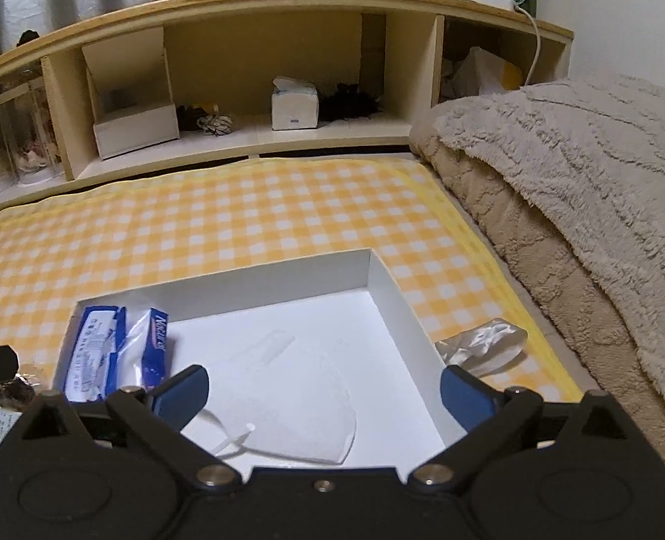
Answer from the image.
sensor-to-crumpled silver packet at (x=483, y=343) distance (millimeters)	331
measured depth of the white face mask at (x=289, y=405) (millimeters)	289
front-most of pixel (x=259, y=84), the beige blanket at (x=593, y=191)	beige blanket at (x=593, y=191)
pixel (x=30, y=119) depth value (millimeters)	565
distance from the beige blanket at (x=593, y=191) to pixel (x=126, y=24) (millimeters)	687
